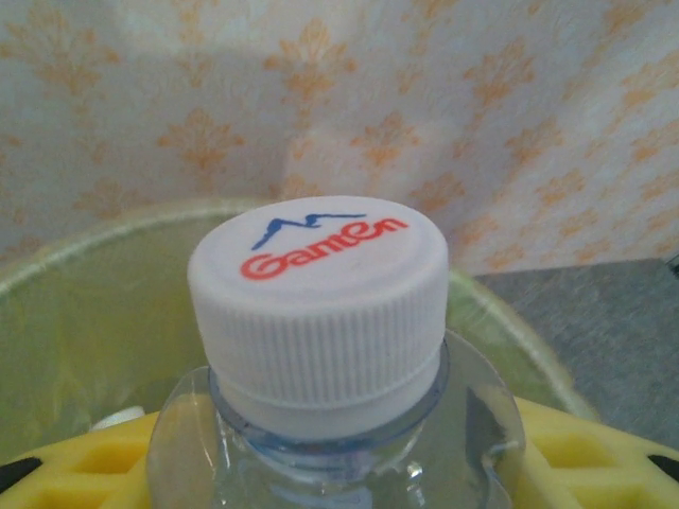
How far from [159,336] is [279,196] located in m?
0.173

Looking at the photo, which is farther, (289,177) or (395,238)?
(289,177)

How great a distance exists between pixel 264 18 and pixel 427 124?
14.9 centimetres

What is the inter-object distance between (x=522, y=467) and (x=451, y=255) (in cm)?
45.8

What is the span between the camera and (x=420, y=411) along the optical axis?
68 millimetres

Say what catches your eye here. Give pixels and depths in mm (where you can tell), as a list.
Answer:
- clear plastic bottle (329,445)
- white cap (317,309): 56 mm

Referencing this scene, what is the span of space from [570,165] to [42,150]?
45.0cm

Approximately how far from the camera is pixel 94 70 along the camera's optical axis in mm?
242

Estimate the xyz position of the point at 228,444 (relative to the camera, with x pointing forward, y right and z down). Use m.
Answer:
(0.067, -0.017, 0.031)

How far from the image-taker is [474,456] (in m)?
0.066

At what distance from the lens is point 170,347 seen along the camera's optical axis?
23.8cm

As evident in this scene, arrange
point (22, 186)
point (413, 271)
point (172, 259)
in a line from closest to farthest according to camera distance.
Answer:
point (413, 271)
point (172, 259)
point (22, 186)

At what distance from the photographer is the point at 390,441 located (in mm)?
65

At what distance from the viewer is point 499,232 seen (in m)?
0.485

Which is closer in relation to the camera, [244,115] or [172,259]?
[172,259]

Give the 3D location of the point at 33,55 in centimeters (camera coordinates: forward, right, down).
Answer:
(22.9, -16.7, -11.1)

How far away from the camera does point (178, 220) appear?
0.184 meters

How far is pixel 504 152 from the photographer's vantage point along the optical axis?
1.227ft
